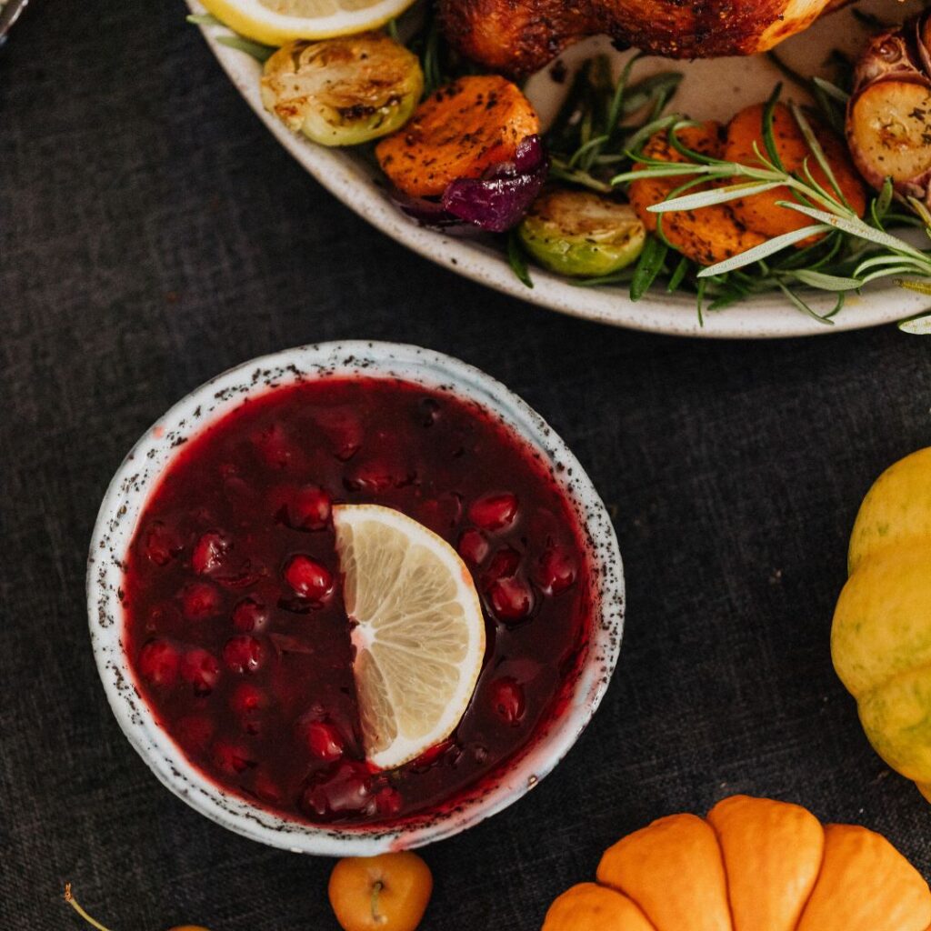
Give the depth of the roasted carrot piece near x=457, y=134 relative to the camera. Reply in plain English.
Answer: Measured from the camera, the roasted carrot piece near x=457, y=134 is 0.364 metres away.
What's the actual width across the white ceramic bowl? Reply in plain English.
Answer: To fit around the white ceramic bowl, the fingers should spread 0.113 metres.
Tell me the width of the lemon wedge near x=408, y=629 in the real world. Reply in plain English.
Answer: The lemon wedge near x=408, y=629 is roughly 0.028 metres across.
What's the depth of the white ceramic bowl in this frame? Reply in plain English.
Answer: The depth of the white ceramic bowl is 0.356 metres.
